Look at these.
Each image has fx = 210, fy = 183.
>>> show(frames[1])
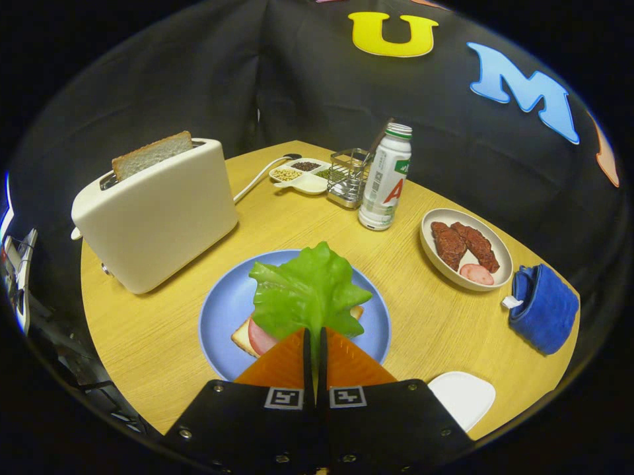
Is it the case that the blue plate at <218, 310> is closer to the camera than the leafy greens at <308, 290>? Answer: No.
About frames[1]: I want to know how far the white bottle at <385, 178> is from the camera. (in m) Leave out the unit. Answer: 0.288
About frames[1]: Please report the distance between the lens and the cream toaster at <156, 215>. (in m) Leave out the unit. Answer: 0.191
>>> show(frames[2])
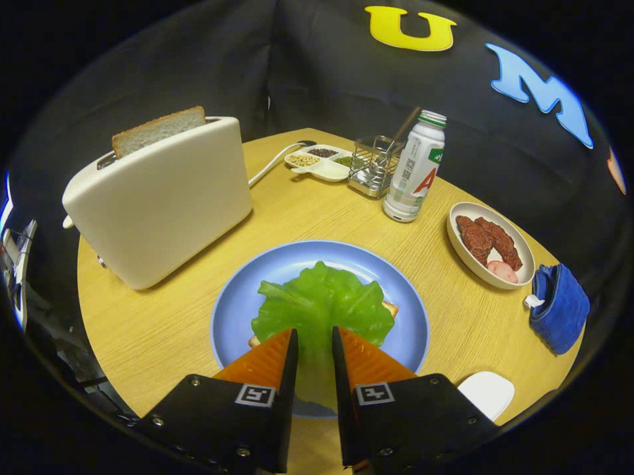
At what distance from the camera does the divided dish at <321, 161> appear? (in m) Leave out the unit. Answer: 0.437
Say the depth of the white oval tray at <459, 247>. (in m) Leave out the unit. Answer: 0.256
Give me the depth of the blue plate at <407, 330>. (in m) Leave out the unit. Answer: 0.177
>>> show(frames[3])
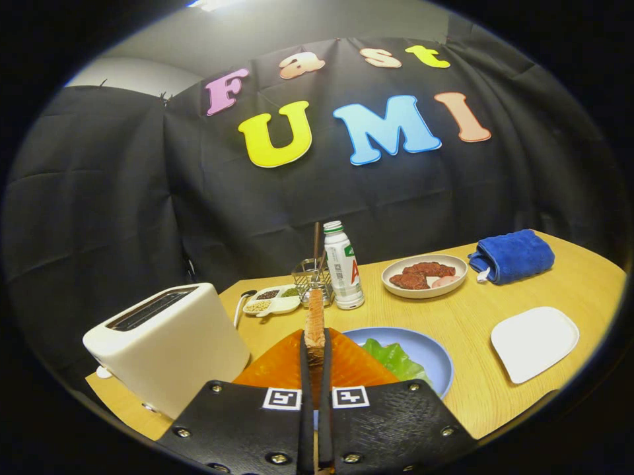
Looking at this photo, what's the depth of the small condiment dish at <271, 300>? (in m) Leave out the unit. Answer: 0.491
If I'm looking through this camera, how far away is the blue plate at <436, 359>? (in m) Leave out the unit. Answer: 0.186
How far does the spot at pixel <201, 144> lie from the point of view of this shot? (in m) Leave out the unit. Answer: 0.792
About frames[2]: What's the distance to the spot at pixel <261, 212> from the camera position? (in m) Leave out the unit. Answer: 0.320
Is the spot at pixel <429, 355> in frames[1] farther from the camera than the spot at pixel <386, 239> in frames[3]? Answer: No.
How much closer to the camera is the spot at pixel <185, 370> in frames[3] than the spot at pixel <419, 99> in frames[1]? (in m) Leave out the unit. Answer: 0.280
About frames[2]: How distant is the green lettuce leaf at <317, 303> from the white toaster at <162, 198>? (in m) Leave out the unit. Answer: 0.185
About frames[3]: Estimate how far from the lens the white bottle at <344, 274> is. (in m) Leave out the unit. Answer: 0.405
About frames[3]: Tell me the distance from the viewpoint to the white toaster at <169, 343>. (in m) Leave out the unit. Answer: 0.142
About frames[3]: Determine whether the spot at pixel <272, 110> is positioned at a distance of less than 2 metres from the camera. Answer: Yes.
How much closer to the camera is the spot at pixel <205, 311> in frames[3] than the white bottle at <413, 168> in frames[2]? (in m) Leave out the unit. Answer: 0.034
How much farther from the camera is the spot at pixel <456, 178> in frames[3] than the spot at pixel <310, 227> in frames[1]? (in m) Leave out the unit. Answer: 0.266
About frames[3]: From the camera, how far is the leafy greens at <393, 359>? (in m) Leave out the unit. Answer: 0.209
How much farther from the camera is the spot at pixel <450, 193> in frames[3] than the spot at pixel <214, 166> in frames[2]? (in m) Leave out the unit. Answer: 0.438
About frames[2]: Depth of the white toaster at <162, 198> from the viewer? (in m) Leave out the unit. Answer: 0.164
